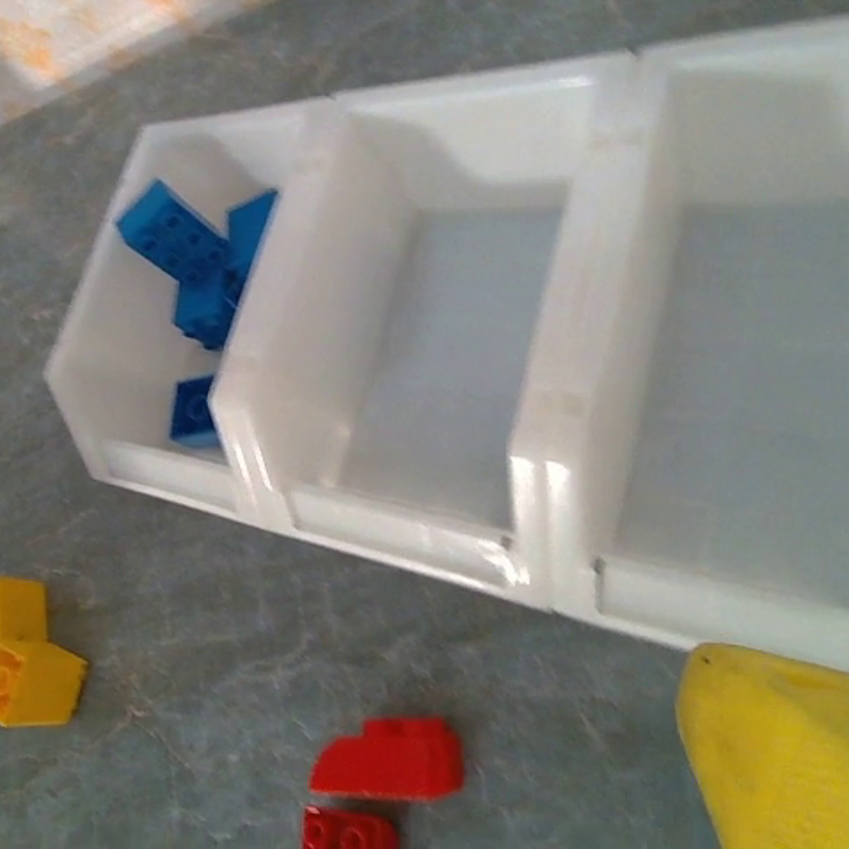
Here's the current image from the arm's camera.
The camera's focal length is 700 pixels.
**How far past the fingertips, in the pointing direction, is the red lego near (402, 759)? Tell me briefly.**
9.3 cm in the pointing direction.

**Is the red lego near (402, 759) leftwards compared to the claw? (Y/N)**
N

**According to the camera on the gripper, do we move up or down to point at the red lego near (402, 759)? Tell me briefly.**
Needs to go down.

